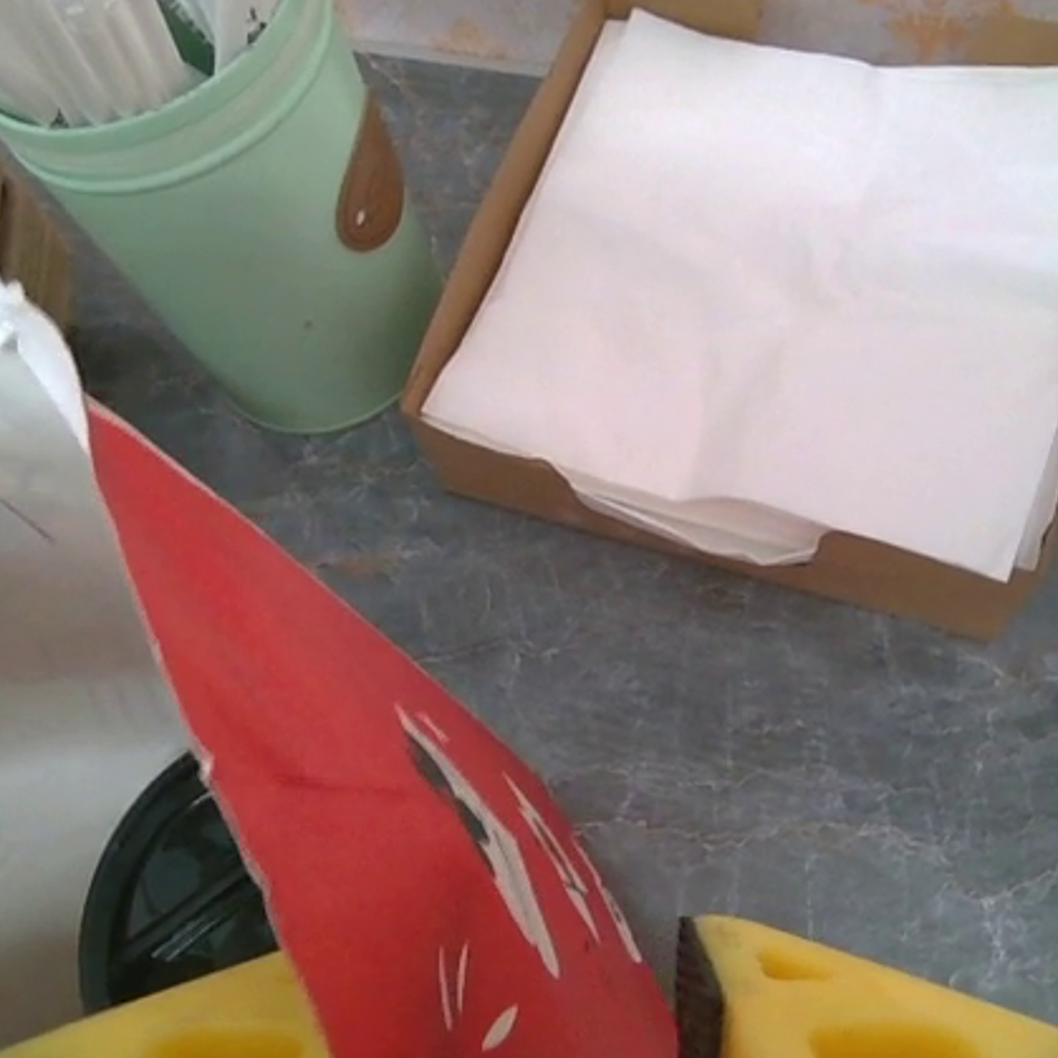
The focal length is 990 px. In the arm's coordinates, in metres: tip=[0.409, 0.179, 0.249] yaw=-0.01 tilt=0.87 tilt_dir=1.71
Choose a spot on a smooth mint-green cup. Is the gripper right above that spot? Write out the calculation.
Smooth mint-green cup: pixel (248, 200)
Spot straight below the gripper: (687, 998)
Offset right in the picture ≈ -0.111 m
Offset up in the picture ≈ 0.218 m
Picture right, in the arm's axes = (cos(yaw), sin(yaw)) = (cos(-0.01), sin(-0.01)) = (1.000, -0.010)
Picture up, in the arm's axes = (-sin(yaw), cos(yaw)) = (0.010, 1.000)
Move = offset right × picture right + offset up × picture up = -0.111 × (1.000, -0.010) + 0.218 × (0.010, 1.000) = (-0.109, 0.219) m
New position = tip + move = (0.409, 0.179) + (-0.109, 0.219) = (0.300, 0.398) m
Length of the move = √((-0.109)² + 0.219²) = 0.245 m
Lined up (within 0.02 m)? 0.245 ≥ 0.02, so no
